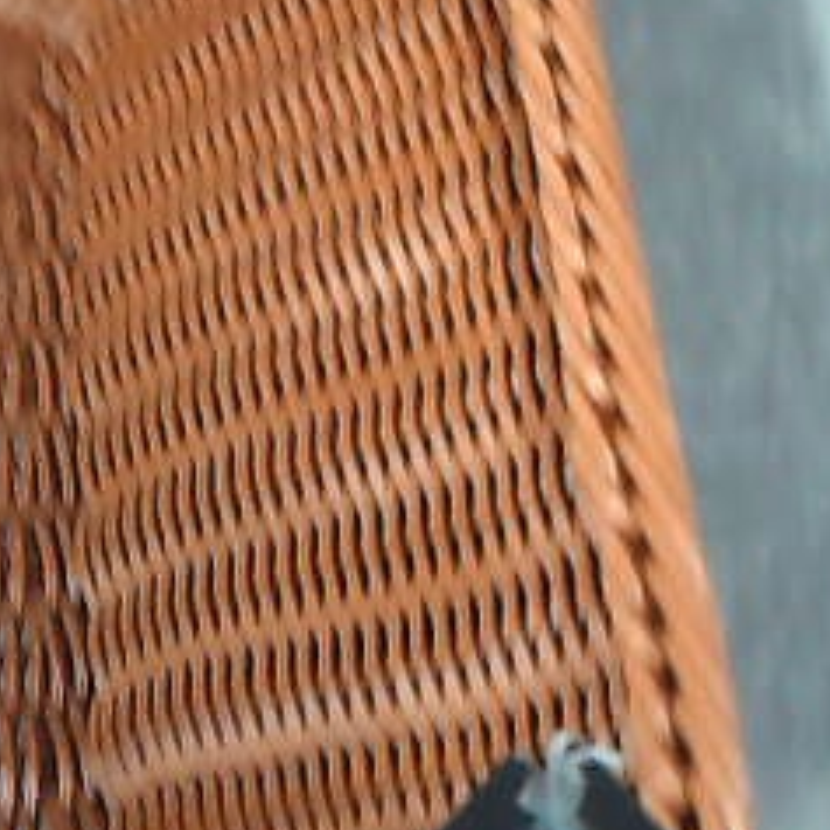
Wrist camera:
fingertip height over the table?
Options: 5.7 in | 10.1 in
5.7 in
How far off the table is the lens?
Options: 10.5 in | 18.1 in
10.5 in
